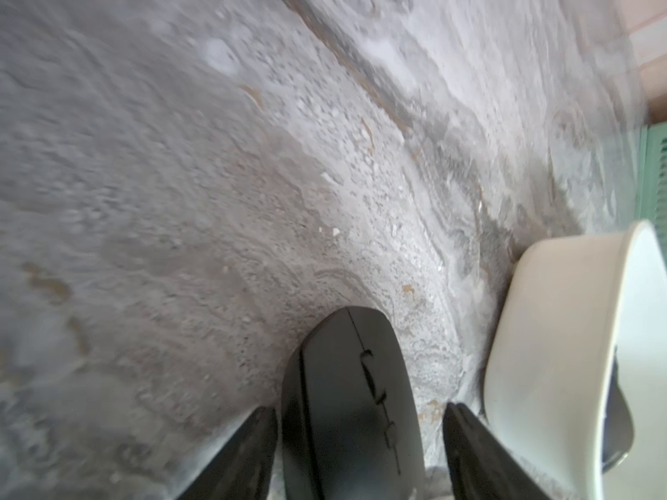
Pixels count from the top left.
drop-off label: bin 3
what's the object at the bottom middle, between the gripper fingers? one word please mouse
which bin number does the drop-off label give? the label says bin 3.
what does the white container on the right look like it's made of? it looks like it's made of plastic.
The black mouse at pixel x=348, y=368, the storage box at pixel x=551, y=324: which is nearer to the fingertips? black mouse
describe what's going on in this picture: a black computer mouse sits on a grey, marble-patterned surface, between the two dark fingers of a gripper. to the right is a white container with something dark and rounded inside, and part of a mint green object with holes shows at the right edge.
